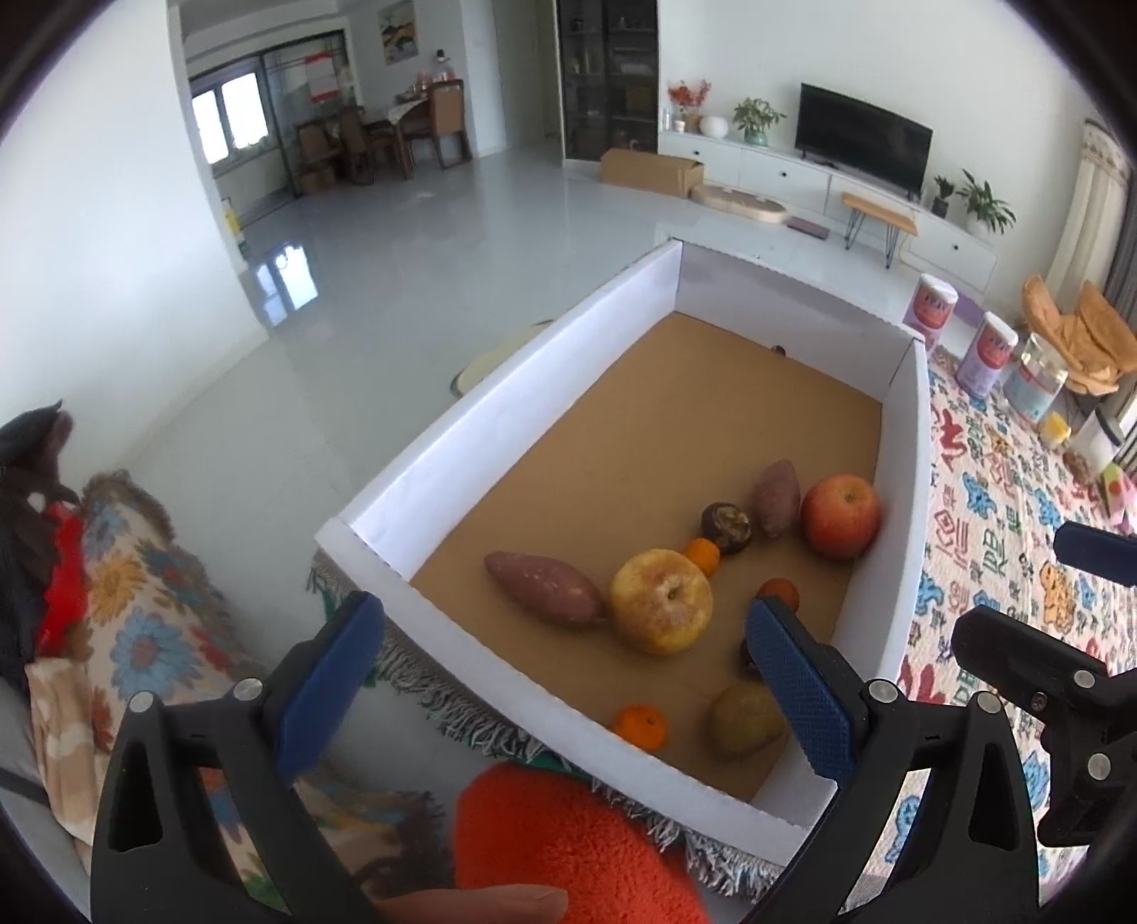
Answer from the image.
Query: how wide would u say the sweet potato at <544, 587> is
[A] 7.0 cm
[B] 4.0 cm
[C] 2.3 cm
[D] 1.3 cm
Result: B
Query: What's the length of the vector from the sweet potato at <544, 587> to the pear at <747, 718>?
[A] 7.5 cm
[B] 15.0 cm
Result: B
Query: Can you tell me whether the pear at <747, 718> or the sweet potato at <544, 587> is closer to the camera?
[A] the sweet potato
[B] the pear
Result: B
